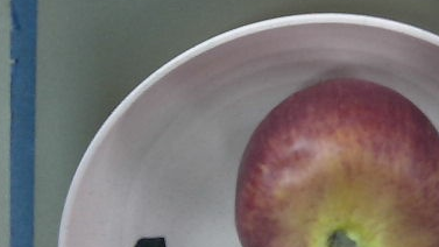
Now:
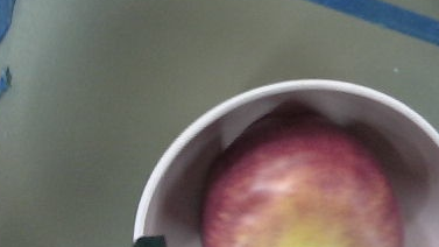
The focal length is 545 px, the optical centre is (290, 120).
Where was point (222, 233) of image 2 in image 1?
moved
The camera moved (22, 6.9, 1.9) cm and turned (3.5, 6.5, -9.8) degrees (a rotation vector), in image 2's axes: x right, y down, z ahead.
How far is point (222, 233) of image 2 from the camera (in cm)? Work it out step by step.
Same point in image 1: it moved, so can't triangulate
Depth ≈ 17.4 cm
